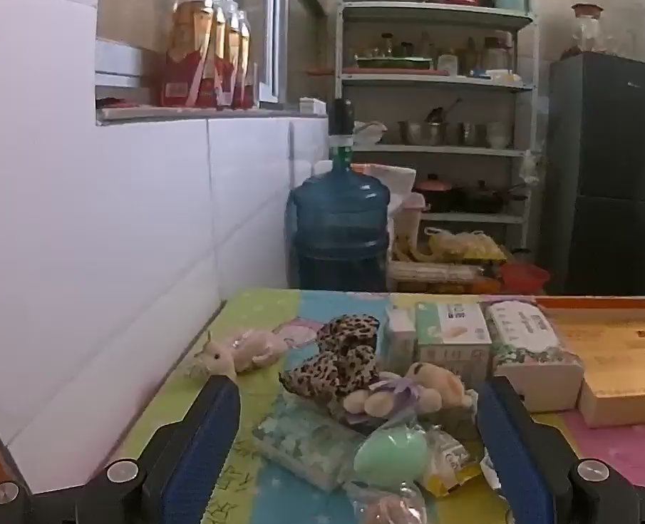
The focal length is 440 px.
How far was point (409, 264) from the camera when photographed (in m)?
1.268

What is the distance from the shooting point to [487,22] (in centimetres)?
199.7

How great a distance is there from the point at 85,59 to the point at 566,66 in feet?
7.559

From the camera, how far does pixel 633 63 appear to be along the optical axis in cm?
156.7

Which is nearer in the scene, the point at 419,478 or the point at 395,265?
the point at 419,478

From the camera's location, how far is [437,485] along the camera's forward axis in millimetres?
266

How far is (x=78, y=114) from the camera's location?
0.994 ft

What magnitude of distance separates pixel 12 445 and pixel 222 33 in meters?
0.589

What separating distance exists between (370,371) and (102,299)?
0.238 m

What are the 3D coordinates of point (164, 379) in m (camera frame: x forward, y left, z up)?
(0.469, 0.183, -0.133)

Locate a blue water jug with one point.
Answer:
(339, 225)

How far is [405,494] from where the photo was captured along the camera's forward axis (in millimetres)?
231

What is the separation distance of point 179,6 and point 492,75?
6.380 ft

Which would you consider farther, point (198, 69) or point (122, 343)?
point (198, 69)

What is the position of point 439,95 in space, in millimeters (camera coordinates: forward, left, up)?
(2270, -637, 930)

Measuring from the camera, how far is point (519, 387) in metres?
0.344

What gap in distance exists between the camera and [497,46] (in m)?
2.114

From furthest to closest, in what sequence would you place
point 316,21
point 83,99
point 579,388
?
point 316,21 → point 579,388 → point 83,99
